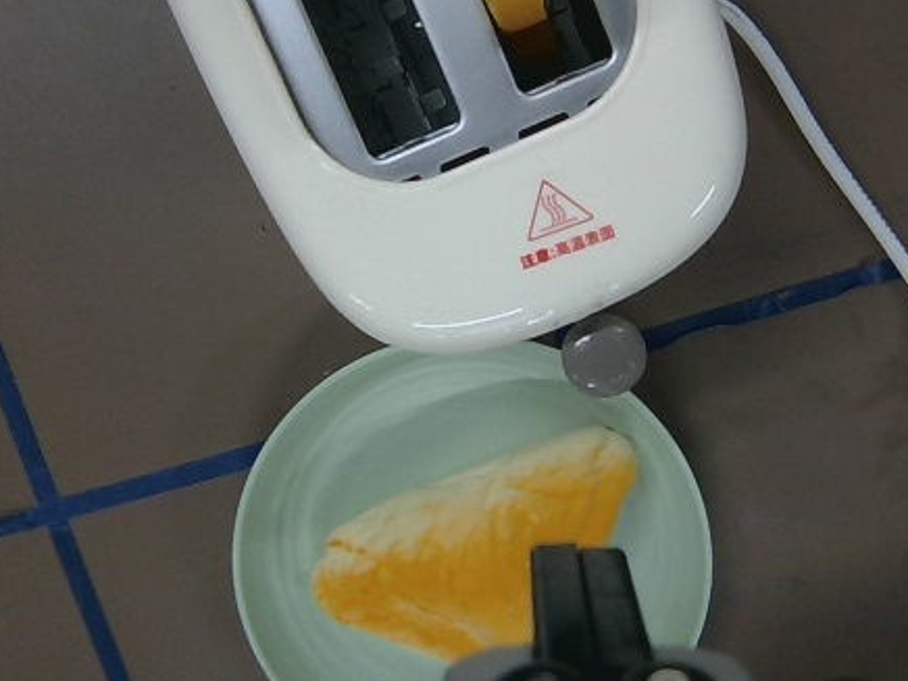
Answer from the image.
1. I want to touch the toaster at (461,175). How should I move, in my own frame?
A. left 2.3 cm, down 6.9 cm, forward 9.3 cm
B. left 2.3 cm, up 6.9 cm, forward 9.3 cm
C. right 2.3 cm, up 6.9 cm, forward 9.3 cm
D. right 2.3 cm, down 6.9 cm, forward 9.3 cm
B
